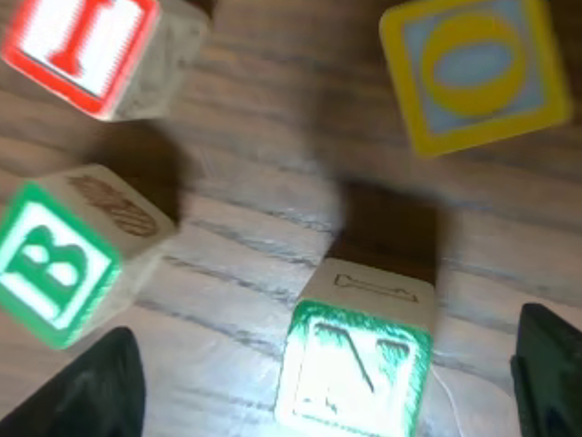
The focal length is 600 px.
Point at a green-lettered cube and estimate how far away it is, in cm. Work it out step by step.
Position in the image: (359, 348)
Edge pixels: (286, 342), (427, 374)
Apparent span = sqrt((427 - 286)^2 + (374 - 342)^2) = 145 px
Real span ≈ 3.0 cm
Distance = focal length * real span / apparent span = 600 * 3.0 / 145 = 12.4 cm
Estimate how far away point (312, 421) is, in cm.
12.6
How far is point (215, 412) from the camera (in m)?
0.164
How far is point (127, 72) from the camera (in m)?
0.127
